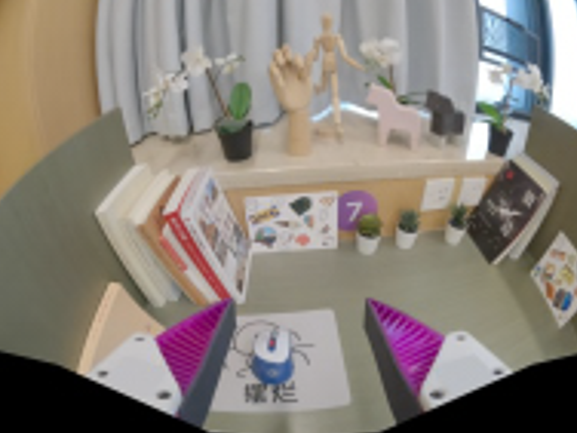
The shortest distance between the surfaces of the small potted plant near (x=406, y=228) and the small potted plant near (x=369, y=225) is 1.8 inches.
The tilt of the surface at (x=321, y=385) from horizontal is 2 degrees.
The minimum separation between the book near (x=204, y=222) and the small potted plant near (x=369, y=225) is 9.9 inches.
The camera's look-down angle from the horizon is 37 degrees.
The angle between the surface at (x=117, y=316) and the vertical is 11 degrees.
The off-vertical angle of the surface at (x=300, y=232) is 11 degrees.
